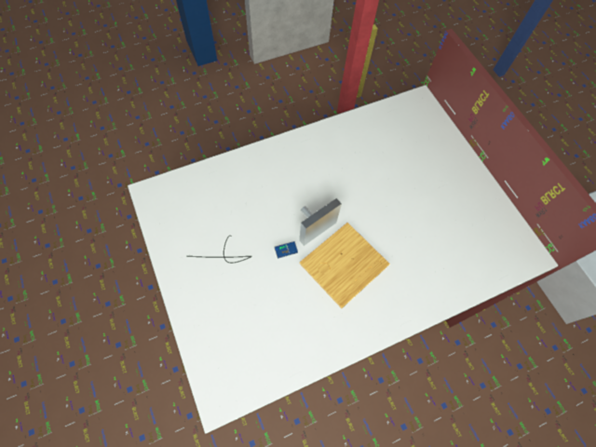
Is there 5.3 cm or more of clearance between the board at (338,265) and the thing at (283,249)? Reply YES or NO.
NO.
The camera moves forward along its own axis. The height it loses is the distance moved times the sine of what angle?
65 degrees.
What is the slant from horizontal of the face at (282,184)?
0 degrees.
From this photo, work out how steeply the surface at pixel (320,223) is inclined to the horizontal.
89 degrees.
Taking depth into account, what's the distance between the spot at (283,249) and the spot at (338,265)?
15.4 cm.
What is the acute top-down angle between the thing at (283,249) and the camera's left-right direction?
17 degrees.
